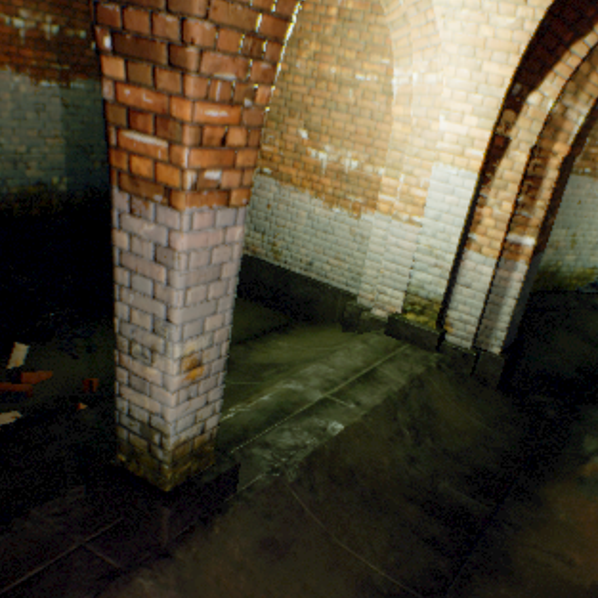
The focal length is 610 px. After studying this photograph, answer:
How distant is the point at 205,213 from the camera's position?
2968 millimetres

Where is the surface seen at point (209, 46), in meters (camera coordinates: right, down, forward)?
(-0.33, -0.96, 2.63)

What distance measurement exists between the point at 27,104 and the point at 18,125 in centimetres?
26

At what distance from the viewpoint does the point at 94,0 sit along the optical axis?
2805 mm

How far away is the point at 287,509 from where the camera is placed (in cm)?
389

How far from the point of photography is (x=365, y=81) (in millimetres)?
7182

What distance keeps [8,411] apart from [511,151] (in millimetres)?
5069

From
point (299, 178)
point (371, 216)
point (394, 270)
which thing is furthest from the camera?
point (299, 178)

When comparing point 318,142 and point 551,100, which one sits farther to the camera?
point 318,142

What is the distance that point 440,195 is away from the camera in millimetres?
6315

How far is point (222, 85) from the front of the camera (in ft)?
9.11

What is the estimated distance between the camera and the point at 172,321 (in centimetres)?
306

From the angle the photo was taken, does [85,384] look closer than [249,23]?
No

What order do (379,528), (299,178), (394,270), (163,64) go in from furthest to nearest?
(299,178), (394,270), (379,528), (163,64)

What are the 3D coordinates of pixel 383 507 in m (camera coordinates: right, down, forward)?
(0.63, 1.55, 4.31)

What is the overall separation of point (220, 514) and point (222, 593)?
0.49 m

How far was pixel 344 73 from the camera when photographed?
24.0 ft

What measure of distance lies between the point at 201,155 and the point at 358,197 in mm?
4832

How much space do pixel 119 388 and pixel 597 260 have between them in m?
8.04

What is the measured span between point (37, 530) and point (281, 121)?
19.1ft

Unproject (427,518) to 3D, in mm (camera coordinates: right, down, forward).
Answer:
(965, 1659, 4328)

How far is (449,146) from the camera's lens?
242 inches

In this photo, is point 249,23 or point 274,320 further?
point 274,320
